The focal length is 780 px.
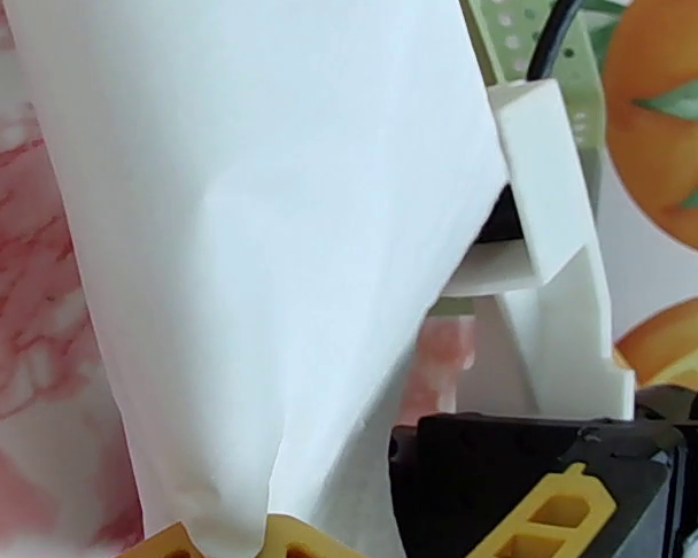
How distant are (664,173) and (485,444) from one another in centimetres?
53.5

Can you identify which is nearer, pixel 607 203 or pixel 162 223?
pixel 162 223

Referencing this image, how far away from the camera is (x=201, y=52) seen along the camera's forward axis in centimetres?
7.6

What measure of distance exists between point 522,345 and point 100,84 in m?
0.133

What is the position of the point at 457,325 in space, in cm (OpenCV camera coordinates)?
(5.9, 2.6, 41.9)

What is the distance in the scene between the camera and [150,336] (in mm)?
80

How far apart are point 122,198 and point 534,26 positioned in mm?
403

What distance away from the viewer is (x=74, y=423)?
0.186 metres

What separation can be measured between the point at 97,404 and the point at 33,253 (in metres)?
0.044

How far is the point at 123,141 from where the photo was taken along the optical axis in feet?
0.244

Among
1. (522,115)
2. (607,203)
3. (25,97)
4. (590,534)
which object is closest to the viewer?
(590,534)

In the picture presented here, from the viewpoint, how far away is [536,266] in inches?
6.28

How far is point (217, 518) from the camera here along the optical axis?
83 millimetres

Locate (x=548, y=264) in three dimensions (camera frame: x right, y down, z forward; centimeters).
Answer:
(4.2, -0.2, 16.1)

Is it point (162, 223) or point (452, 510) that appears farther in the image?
point (452, 510)

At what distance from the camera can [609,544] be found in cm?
11.5

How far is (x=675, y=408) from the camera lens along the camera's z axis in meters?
0.227

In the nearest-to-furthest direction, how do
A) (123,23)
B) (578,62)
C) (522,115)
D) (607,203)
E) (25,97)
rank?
(123,23), (522,115), (25,97), (578,62), (607,203)

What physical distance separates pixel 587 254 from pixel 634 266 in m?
0.540

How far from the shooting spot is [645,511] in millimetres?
120

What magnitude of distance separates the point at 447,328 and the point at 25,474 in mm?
268

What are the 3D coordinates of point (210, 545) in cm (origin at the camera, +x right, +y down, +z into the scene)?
(-1.5, 3.2, 8.6)
